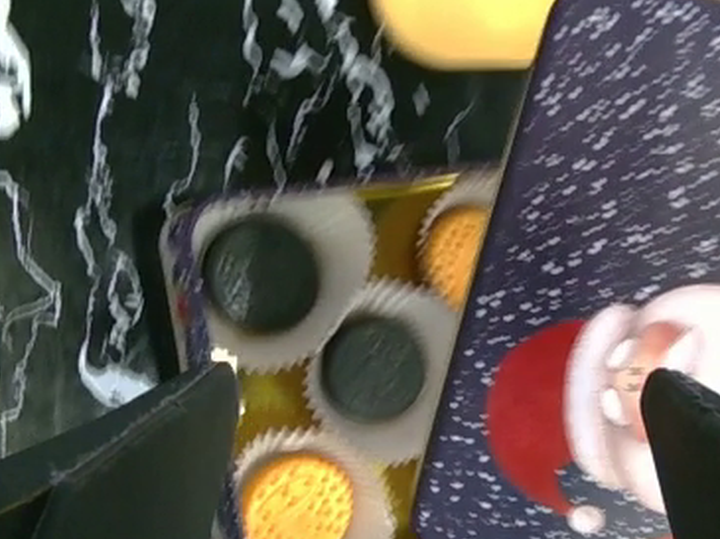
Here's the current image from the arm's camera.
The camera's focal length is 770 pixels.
If this photo were flipped horizontally, left to right, would the black cookie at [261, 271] be on the left or right side of the Santa lid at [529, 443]?
right
First claim: the black cookie is closer to the camera than the Santa lid. Second claim: the Santa lid is closer to the camera than the black cookie. Which should be rejected, the first claim or the second claim?
the first claim
If this photo were flipped left-to-right, would the Santa lid be to the left or right of the black cookie?
left
Suppose the Santa lid and the black cookie traded spots. Would the Santa lid then be farther from the camera than the black cookie?
yes
